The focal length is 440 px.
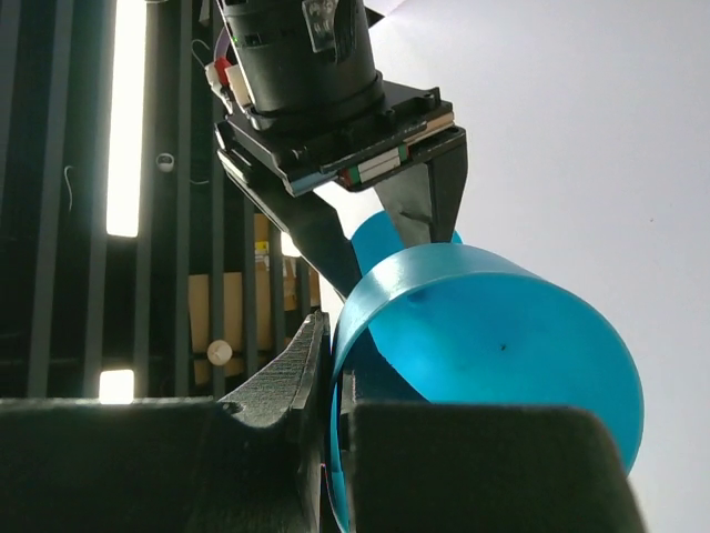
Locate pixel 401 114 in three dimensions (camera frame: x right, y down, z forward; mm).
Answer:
(18, -68, 187)

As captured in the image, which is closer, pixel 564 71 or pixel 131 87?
pixel 564 71

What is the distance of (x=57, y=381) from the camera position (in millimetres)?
2147

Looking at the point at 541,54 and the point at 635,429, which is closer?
the point at 635,429

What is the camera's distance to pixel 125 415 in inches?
1.32

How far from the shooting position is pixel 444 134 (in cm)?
19.1

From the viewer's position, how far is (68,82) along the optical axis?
2.32m

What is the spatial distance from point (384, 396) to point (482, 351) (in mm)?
96

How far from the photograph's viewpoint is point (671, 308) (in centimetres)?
60.4

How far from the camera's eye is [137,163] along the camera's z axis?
95.74 inches

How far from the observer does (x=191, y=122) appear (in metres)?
2.65

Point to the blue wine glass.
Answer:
(499,355)

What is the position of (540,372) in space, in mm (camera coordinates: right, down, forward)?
(61, 33, 144)

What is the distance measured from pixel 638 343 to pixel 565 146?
0.34 metres

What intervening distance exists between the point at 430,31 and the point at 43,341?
221.9 cm

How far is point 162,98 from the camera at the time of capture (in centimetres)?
258.0

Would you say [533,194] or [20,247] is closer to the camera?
[533,194]

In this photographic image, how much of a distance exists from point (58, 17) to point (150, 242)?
4.093 ft
